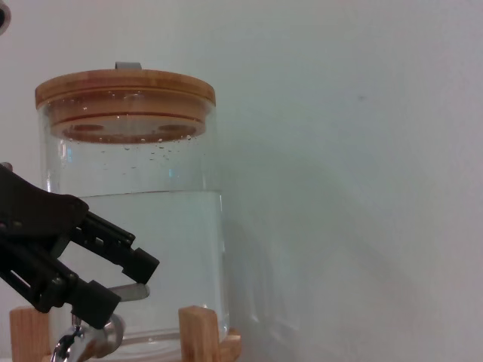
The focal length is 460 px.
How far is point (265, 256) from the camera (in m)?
0.486
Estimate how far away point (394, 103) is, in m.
0.412
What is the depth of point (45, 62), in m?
0.680
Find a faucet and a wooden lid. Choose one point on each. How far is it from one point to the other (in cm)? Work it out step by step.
Faucet: pixel (84, 342), depth ≈ 30.5 cm
Wooden lid: pixel (108, 79), depth ≈ 33.8 cm
Difference in the image plane ≈ 18.2 cm
Depth difference = 33.8 - 30.5 = 3.3 cm
Distance = √(difference in the image plane² + depth difference²) = √(18.2² + 3.3²) = 18.5 cm
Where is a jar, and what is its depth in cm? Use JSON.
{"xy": [128, 142], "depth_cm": 34.8}
